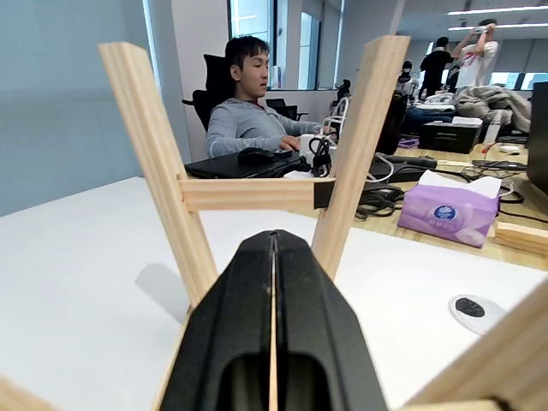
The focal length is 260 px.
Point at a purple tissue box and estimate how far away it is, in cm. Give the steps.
Pixel: (455, 214)
Endpoints: (442, 237), (455, 187)
Span in the image = sqrt((455 - 442)^2 + (237 - 187)^2) = 52 px
True span ≈ 8.0 cm
Depth = focal length * true span / span in the image = 260 * 8.0 / 52 = 40.0 cm
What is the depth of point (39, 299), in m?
0.287
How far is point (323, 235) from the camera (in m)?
0.208
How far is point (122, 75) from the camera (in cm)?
16.0
